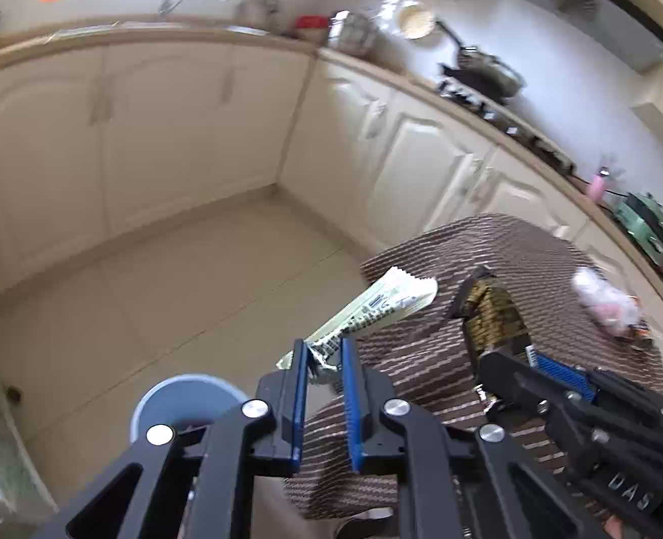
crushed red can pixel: Crushed red can not visible
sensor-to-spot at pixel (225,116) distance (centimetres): 98.1
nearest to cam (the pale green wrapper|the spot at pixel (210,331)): pale green wrapper
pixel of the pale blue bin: (183,404)
